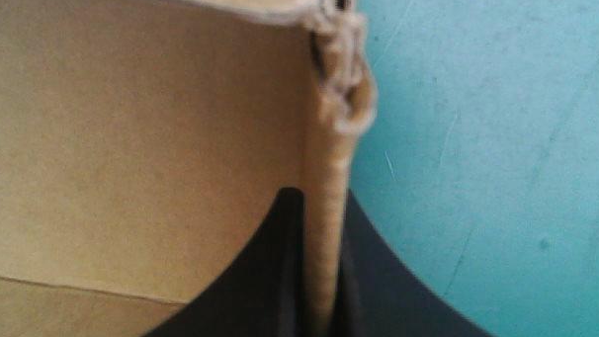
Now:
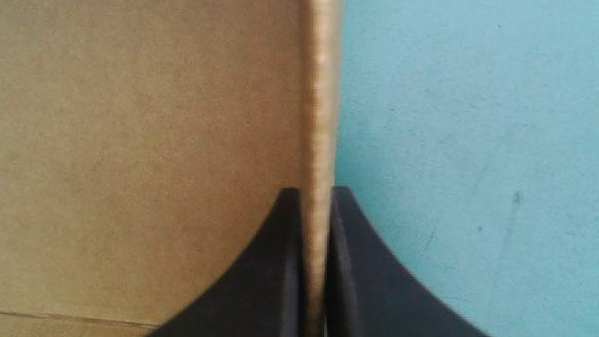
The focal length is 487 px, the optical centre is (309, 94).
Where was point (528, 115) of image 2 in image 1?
out of view
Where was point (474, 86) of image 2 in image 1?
out of view
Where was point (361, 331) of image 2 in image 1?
on the gripper
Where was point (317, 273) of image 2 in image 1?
moved
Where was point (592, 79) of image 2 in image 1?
out of view
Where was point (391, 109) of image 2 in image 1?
[374, 38]
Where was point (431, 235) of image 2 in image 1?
[454, 259]
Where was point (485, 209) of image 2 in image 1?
[549, 208]
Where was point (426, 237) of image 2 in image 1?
[445, 263]
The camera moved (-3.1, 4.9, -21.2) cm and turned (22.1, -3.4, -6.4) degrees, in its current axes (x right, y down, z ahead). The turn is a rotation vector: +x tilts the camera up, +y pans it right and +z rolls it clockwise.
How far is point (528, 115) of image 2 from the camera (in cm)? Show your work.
In image 1: out of view, so can't triangulate
Depth by eye ~ 40.4 cm
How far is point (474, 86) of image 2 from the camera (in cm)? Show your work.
In image 1: out of view, so can't triangulate
Depth by eye ~ 41.6 cm
